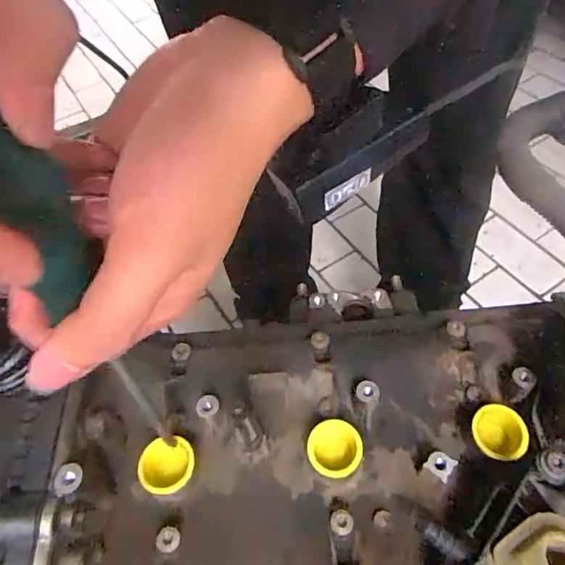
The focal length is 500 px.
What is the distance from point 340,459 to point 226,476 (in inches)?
2.47

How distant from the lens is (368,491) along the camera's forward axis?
0.273 meters

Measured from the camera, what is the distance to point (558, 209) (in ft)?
1.014

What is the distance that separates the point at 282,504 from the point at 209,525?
3.8cm

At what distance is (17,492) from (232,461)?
0.336ft

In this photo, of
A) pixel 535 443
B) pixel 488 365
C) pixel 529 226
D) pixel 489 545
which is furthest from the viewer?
pixel 529 226

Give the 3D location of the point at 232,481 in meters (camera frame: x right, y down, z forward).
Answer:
(-0.027, 0.106, 0.275)

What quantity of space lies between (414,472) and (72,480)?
17.0 cm

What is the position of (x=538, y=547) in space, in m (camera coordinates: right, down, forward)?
(0.105, 0.108, 0.205)

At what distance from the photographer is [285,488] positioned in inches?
10.69

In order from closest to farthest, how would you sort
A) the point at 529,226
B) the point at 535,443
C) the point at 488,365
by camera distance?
the point at 535,443 → the point at 488,365 → the point at 529,226

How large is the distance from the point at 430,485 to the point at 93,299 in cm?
19.8

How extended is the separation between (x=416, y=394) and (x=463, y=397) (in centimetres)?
2.8

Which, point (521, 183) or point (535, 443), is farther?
point (521, 183)

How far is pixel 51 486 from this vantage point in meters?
0.232

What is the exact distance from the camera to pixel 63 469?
0.237m

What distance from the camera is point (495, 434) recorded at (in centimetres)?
26.3

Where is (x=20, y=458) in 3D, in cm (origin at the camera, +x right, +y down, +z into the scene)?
(-12.2, 8.1, 24.2)

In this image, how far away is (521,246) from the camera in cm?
101.4

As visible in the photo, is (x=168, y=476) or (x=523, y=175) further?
(x=523, y=175)

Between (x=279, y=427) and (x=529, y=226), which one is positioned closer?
(x=279, y=427)

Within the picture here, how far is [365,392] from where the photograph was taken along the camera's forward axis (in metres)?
0.279

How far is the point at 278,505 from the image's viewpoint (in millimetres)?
267
